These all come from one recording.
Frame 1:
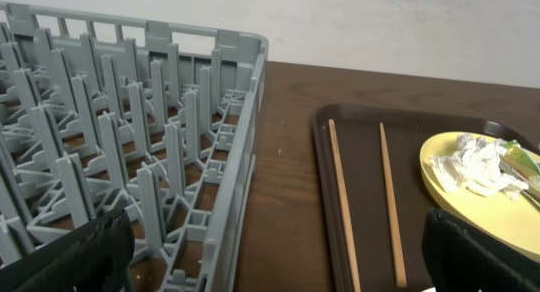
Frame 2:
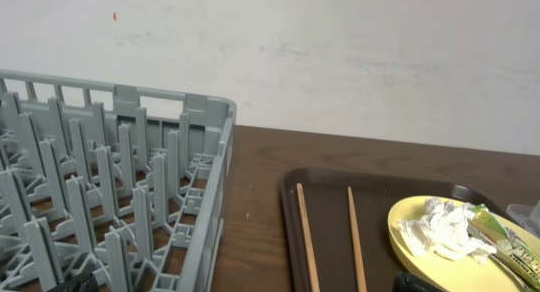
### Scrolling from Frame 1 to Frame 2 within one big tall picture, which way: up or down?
up

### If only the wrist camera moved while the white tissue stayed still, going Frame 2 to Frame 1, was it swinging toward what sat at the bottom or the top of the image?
the bottom

